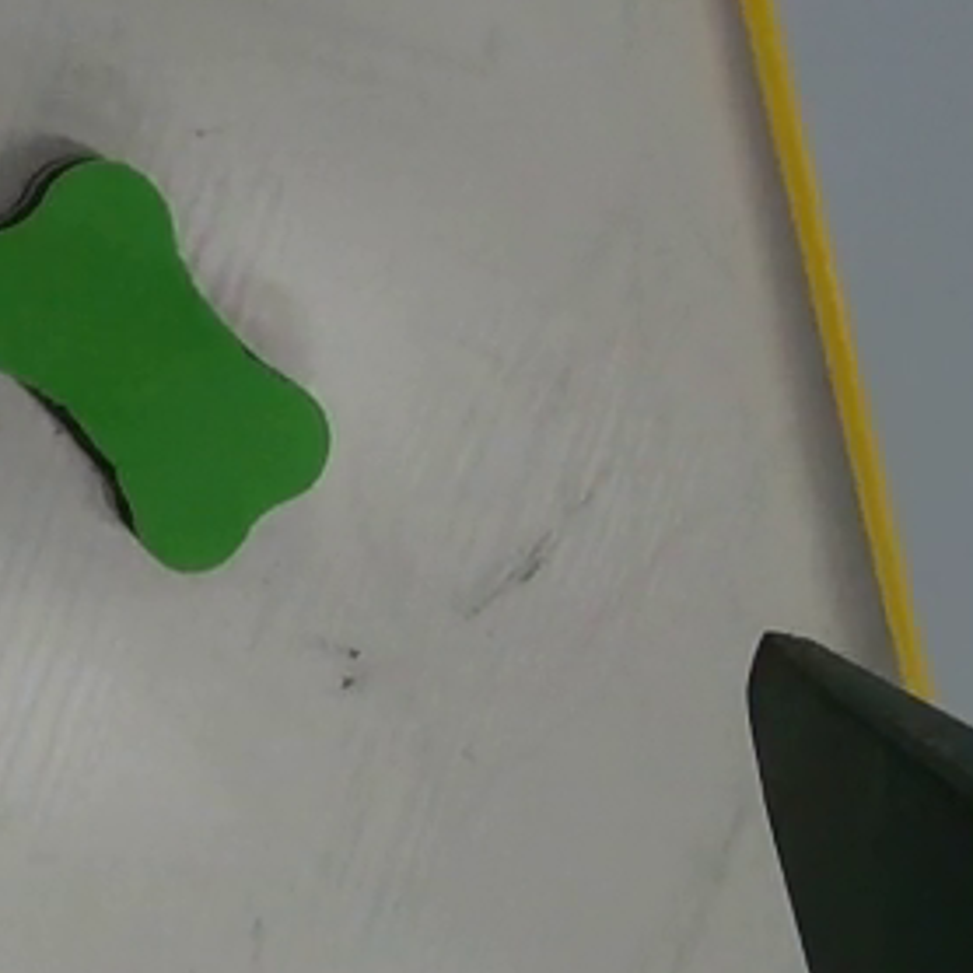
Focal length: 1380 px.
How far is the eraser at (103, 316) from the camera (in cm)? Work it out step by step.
True size ~ 7.0 cm
Opposite edges: (12, 211), (272, 510)
Apparent size = sqrt((272 - 12)**2 + (510 - 211)**2) = 396 px
Distance from the camera = focal length * true size / apparent size = 1380 * 7.0 / 396 = 24.4 cm
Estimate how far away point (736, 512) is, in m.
0.33
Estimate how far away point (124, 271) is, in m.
0.23
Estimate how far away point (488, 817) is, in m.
0.32
